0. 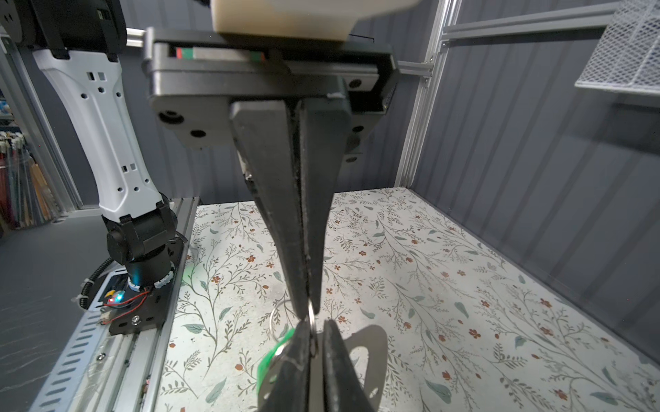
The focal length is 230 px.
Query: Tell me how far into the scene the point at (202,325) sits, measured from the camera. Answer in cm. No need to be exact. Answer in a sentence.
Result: The distance from the camera to the point at (202,325) comes out to 36 centimeters.
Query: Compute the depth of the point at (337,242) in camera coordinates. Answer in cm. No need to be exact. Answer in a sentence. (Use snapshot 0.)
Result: The camera sees the point at (337,242) at a depth of 56 centimeters.
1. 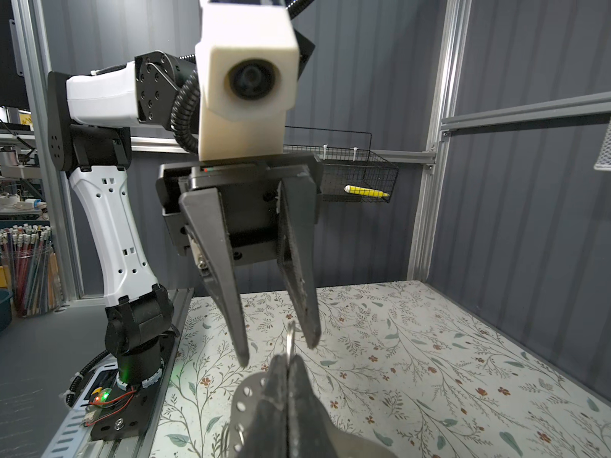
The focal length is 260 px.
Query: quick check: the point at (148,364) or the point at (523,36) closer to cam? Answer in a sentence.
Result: Looking at the point at (148,364) and the point at (523,36), what sits nearer the lens is the point at (148,364).
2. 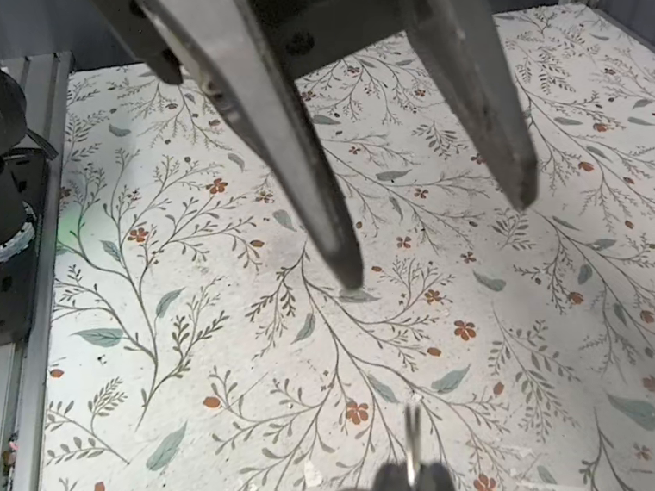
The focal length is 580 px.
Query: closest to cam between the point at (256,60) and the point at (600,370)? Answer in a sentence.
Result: The point at (256,60) and the point at (600,370) differ in depth, and the closer of them is the point at (256,60).
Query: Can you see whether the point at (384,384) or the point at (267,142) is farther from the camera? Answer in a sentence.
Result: Between the point at (267,142) and the point at (384,384), the one that lies farther from the camera is the point at (384,384).
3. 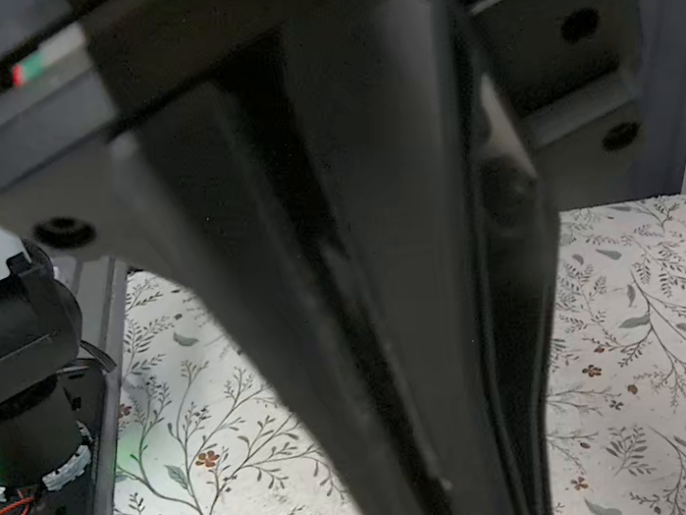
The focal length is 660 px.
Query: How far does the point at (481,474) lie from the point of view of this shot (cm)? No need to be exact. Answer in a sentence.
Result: The camera sees the point at (481,474) at a depth of 8 centimeters.
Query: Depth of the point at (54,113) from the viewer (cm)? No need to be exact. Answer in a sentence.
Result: The distance between the lens and the point at (54,113) is 11 centimeters.
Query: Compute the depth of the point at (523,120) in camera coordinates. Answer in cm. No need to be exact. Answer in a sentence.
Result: Relative to the camera, the point at (523,120) sits at a depth of 12 centimeters.
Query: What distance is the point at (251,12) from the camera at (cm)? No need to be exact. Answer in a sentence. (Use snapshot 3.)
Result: The depth of the point at (251,12) is 10 centimeters.
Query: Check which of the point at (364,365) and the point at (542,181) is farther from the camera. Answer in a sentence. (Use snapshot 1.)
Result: Seen from the camera, of the point at (364,365) and the point at (542,181) the further one is the point at (542,181).
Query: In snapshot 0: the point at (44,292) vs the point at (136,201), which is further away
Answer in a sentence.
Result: In terms of distance to the camera, between the point at (44,292) and the point at (136,201) the larger belongs to the point at (44,292).
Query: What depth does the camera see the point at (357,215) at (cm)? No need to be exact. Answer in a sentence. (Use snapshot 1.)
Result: The range from the camera to the point at (357,215) is 82 centimeters.
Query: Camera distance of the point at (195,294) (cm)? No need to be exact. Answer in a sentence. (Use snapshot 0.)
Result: The point at (195,294) appears at a camera distance of 41 centimeters.
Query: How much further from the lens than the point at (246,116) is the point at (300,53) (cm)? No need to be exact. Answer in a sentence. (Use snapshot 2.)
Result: The front-to-back separation from the point at (246,116) back to the point at (300,53) is 6 centimeters.
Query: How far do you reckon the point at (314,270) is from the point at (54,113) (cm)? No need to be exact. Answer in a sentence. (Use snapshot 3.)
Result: Measured in 3D, the distance from the point at (314,270) to the point at (54,113) is 4 centimeters.
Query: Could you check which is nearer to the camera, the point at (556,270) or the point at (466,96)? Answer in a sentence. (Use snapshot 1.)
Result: Comparing the point at (556,270) with the point at (466,96), the nearer to the camera is the point at (556,270).
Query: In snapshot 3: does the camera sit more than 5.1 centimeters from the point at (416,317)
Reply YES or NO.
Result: YES
